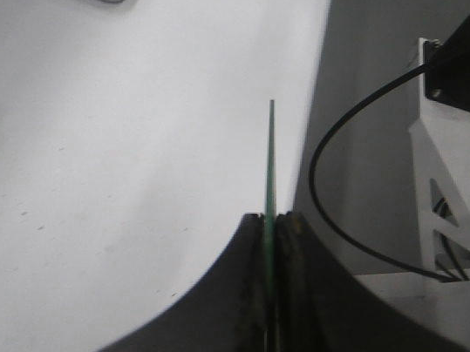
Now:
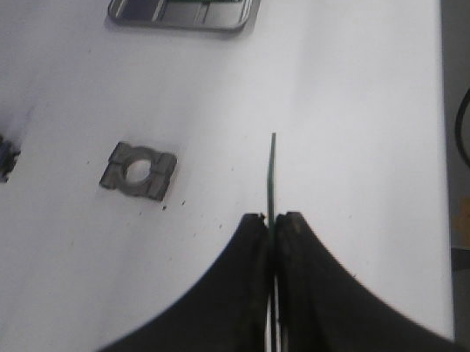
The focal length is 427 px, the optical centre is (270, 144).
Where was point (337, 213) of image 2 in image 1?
[174, 223]
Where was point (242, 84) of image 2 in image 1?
[104, 59]
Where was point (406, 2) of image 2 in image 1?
[295, 33]
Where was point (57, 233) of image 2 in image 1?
out of view
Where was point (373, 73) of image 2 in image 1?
[248, 89]
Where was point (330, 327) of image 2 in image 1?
on the gripper
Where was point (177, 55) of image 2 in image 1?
[33, 5]
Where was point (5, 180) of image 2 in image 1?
out of view
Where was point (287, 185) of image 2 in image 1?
[125, 181]
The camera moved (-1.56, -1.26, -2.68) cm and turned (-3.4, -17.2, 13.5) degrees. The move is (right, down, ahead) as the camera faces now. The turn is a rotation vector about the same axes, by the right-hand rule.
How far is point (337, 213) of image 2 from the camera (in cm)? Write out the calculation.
Match in image 1: (174, 223)
Lens distortion: small
Corrected for the turn = (174, 223) rotated by (3.4, 17.2, -13.5) degrees = (321, 201)
Disparity in x = 321 - 337 = -16 px
Pixels from centre = 321 - 270 = 51 px
Depth = (focal length * move right - pixels from centre * move ahead) / disparity = (427 * (-1.56) - 51 * (-2.68)) / (-16) = (-666.12 - (-136.68)) / (-16) = -529.44 / (-16) = 33.1 cm
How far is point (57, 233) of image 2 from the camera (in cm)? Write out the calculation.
Match in image 1: out of view, so can't triangulate
Depth by eye ≈ 33.5 cm
